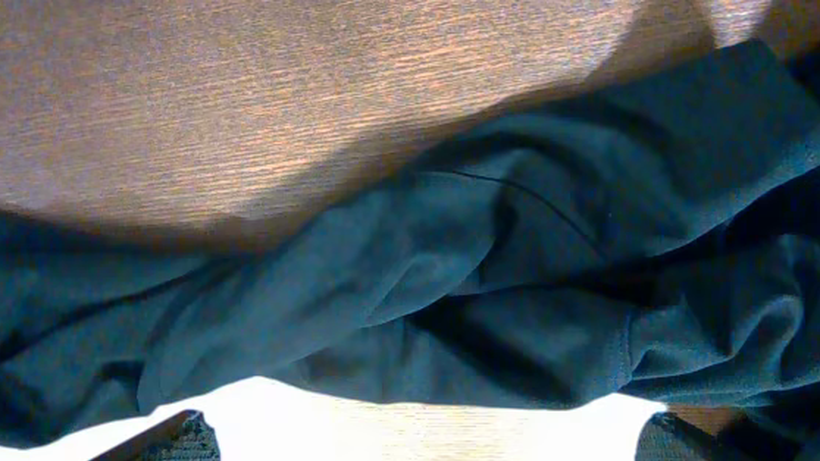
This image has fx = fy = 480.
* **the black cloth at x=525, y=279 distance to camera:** 190 millimeters
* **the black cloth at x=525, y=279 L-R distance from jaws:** right 39 millimeters
